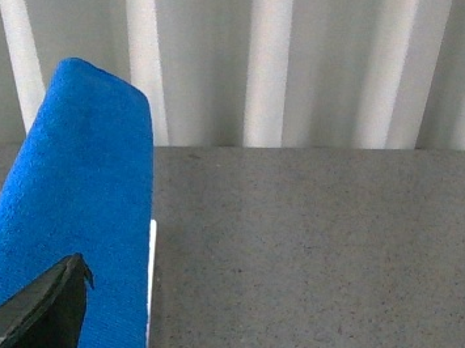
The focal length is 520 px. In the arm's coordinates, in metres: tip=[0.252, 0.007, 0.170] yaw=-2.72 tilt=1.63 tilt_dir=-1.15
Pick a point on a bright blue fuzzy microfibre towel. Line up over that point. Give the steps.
Bright blue fuzzy microfibre towel: at (76, 195)
Going straight down, the gripper lands: below the picture
Gap right in the picture ≈ -0.111 m
Gap up in the picture ≈ 0.205 m
Picture right, in the arm's axes = (cos(yaw), sin(yaw)) = (cos(-2.72), sin(-2.72)) = (-0.912, -0.409)
Picture up, in the arm's axes = (-sin(yaw), cos(yaw)) = (0.409, -0.912)
Move = gap right × picture right + gap up × picture up = -0.111 × (-0.912, -0.409) + 0.205 × (0.409, -0.912) = (0.185, -0.142) m
Goal = tip + move = (0.252, 0.007) + (0.185, -0.142) = (0.437, -0.135) m
Length of the move = √(0.185² + (-0.142)²) = 0.233 m
Lined up already (within 0.02 m)? 0.233 ≥ 0.02, so no
